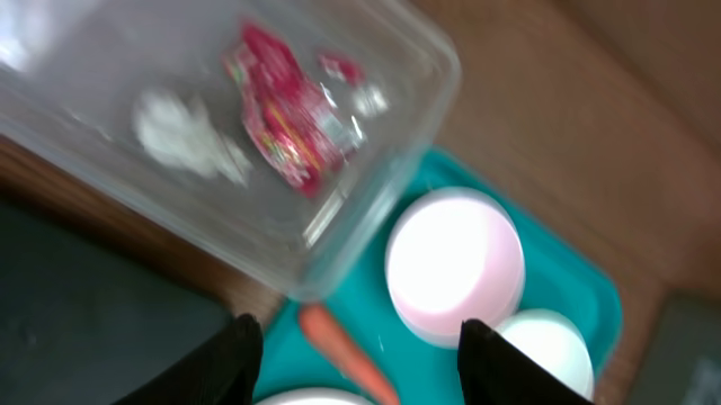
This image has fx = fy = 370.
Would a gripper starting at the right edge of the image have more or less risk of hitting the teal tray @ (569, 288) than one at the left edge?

More

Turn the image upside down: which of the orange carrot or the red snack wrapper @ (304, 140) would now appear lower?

The red snack wrapper

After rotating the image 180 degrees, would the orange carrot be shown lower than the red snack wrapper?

No

